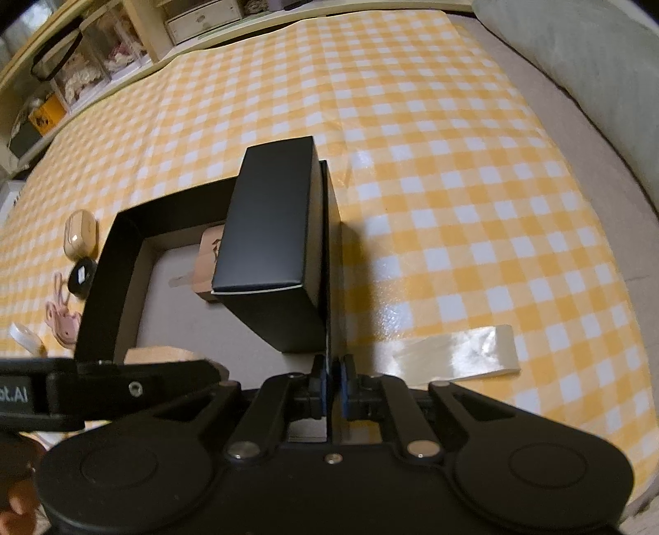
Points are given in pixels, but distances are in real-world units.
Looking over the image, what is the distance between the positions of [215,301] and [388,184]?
7.06 inches

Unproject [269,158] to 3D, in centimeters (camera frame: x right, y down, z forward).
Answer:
(-3.7, -7.1, 15.8)

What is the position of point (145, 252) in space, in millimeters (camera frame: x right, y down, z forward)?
(-187, -33, 259)

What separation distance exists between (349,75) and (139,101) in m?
0.400

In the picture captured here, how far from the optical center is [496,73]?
1.014ft

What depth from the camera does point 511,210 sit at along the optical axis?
231mm

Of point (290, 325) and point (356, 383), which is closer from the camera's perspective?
point (356, 383)

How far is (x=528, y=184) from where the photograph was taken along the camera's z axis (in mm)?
237

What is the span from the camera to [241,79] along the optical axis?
372 mm

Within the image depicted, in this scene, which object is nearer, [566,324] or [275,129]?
[566,324]

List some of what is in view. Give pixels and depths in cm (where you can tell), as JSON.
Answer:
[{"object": "disc", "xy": [164, 354]}, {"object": "tape strip", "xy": [457, 356], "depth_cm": 18.4}, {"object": "pink clip", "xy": [61, 319]}]

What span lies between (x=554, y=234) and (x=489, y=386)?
14.8 centimetres

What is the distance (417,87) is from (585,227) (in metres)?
0.250

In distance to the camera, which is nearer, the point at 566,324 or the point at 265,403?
the point at 265,403

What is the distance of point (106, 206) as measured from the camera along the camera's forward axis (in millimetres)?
321

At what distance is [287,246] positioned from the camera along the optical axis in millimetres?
129

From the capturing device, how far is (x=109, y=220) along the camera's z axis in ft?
1.022

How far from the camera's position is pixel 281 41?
1.296ft
